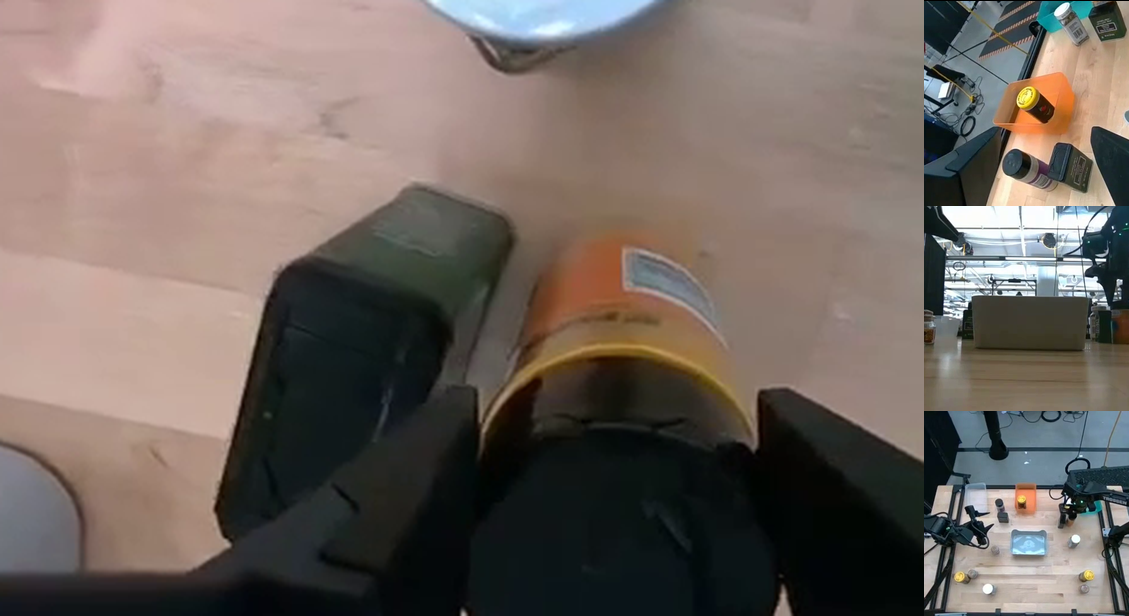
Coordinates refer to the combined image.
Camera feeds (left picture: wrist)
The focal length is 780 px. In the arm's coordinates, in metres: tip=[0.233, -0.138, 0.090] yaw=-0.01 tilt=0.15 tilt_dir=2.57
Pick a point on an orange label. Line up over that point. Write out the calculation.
Orange label: pixel (618, 339)
Spot straight below the gripper: (621, 413)
Offset right in the image ≈ -0.001 m
Offset up in the image ≈ 0.010 m
Image right, in the arm's axes = (cos(yaw), sin(yaw)) = (cos(-0.01), sin(-0.01)) = (1.000, -0.010)
Image up, in the arm's axes = (-sin(yaw), cos(yaw)) = (0.010, 1.000)
Move = offset right * image right + offset up * image up = -0.001 * (1.000, -0.010) + 0.010 * (0.010, 1.000) = (-0.001, 0.010) m
Target = tip + move = (0.233, -0.138) + (-0.001, 0.010) = (0.232, -0.128) m
Length of the move = sqrt((-0.001)^2 + 0.010^2) = 0.010 m
Lined up before the move (within 0.02 m)? 0.010 < 0.02, so yes
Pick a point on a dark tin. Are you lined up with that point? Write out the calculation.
Dark tin: pixel (365, 364)
Spot straight below the gripper: (621, 413)
Offset right in the image ≈ -0.042 m
Offset up in the image ≈ 0.000 m
Image right, in the arm's axes = (cos(yaw), sin(yaw)) = (cos(-0.01), sin(-0.01)) = (1.000, -0.010)
Image up, in the arm's axes = (-sin(yaw), cos(yaw)) = (0.010, 1.000)
Move = offset right * image right + offset up * image up = -0.042 * (1.000, -0.010) + 0.000 * (0.010, 1.000) = (-0.042, 0.000) m
Target = tip + move = (0.233, -0.138) + (-0.042, 0.000) = (0.191, -0.138) m
Length of the move = sqrt((-0.042)^2 + 0.000^2) = 0.042 m
Lined up (within 0.02 m)? 0.042 >= 0.02, so no
